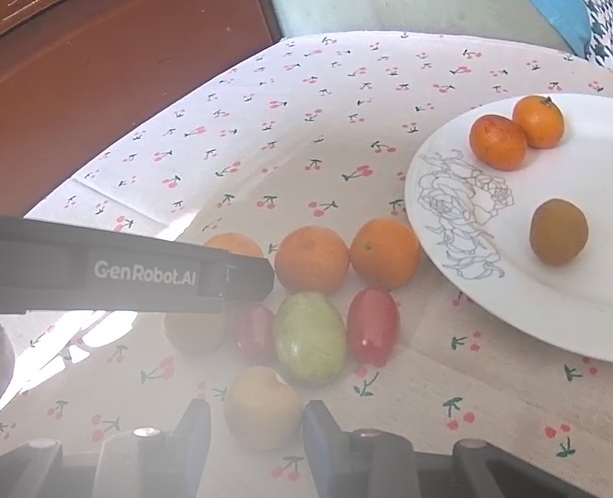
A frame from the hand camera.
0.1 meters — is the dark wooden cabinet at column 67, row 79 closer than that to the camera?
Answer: no
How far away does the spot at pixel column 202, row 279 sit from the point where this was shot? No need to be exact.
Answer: approximately 0.13 meters
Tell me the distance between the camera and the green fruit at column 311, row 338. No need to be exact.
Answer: approximately 0.17 meters
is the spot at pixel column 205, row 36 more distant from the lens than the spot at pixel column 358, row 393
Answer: yes
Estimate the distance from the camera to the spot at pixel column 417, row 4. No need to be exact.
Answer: approximately 0.39 meters
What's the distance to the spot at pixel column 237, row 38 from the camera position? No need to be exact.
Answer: approximately 0.47 meters
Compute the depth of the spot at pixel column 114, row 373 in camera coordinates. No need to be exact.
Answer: approximately 0.20 meters
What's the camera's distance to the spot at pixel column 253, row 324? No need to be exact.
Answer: approximately 0.19 meters
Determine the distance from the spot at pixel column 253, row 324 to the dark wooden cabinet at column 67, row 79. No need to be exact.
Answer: approximately 0.30 meters
